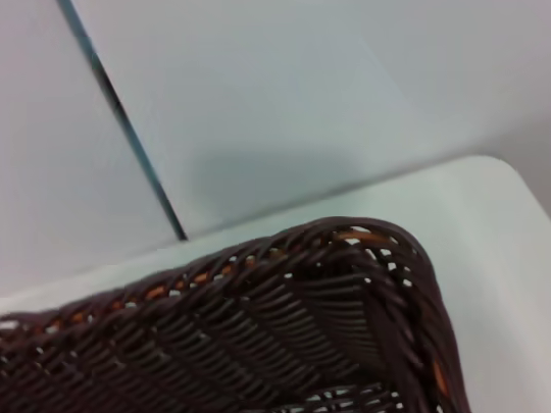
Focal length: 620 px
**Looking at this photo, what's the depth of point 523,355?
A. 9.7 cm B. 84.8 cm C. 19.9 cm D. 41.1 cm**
D

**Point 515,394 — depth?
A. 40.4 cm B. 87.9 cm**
A

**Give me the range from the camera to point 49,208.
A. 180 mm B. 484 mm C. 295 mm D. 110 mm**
B

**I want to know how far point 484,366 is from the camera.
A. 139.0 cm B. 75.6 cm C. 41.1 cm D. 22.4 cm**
C

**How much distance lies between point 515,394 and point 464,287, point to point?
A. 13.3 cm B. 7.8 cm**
B

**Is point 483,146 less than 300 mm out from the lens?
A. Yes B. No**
B

